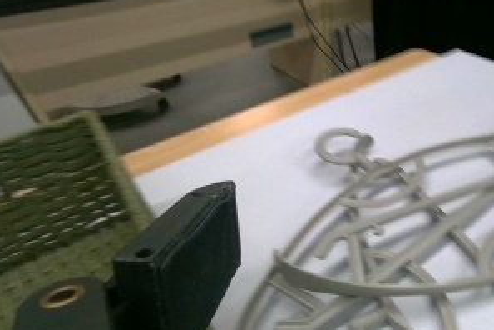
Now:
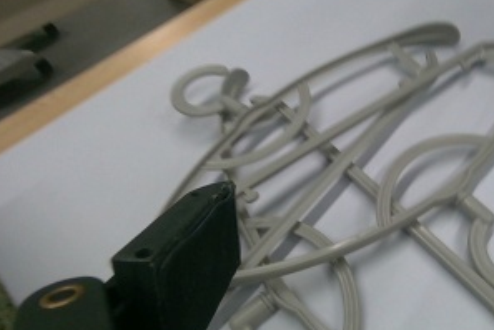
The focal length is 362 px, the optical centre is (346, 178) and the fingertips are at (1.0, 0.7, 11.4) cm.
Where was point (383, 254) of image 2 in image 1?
[478, 301]
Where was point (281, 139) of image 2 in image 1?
[397, 195]
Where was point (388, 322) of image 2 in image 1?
out of view
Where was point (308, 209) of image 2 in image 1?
[418, 252]
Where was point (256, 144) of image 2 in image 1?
[374, 194]
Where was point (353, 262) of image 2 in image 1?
[453, 302]
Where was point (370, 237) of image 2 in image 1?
[467, 284]
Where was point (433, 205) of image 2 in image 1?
out of view
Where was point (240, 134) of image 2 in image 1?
[367, 184]
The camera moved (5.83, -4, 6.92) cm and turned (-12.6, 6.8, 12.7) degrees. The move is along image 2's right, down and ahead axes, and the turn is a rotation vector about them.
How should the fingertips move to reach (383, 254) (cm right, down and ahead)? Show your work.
Match in image 1: (478, 301)
Lens distortion: small
With the camera's turn undone = (478, 301) rotated by (12.6, -6.8, -12.7) degrees = (441, 190)
Parallax in y = 190 − 254 = -64 px
Pixels from centre = 190 − 178 = 12 px
Depth = (focal length × move down − pixels from centre × move ahead) ÷ parallax = (362 × (-4) − 12 × 6.92) ÷ (-64) = (-1448 − 83.04) ÷ (-64) = -1531.04 ÷ (-64) = 23.9 cm
Right of the camera = (x − centre x) × depth ÷ focal length = (383 − 346) × 23.9 ÷ 362 = 2.4 cm
Down from the camera = (y − centre y) × depth ÷ focal length = (254 − 178) × 23.9 ÷ 362 = 5.0 cm
Offset = (right, down, depth) − fingertips = (2.4, 5.0, 23.9) − (1.0, 0.7, 11.4) = (1.4, 4.3, 12.5) cm
Between the fingers? no
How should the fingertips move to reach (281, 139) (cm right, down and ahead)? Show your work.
Match in image 1: (397, 195)
Lens distortion: small
With the camera's turn undone = (397, 195) rotated by (12.6, -6.8, -12.7) degrees = (348, 109)
Parallax in x = 348 − 281 = 67 px
Pixels from centre = 348 − 346 = 2 px
Depth = (focal length × move right − pixels from centre × move ahead) ÷ parallax = (362 × 5.83 − 2 × 6.92) ÷ 67 = (2110.46 − 13.84) ÷ 67 = 2096.62 ÷ 67 = 31.3 cm
Right of the camera = (x − centre x) × depth ÷ focal length = (281 − 346) × 31.3 ÷ 362 = -5.6 cm
Down from the camera = (y − centre y) × depth ÷ focal length = (139 − 178) × 31.3 ÷ 362 = -3.4 cm
Offset = (right, down, depth) − fingertips = (-5.6, -3.4, 31.3) − (1.0, 0.7, 11.4) = (-6.6, -4.1, 19.9) cm
Between the fingers? no
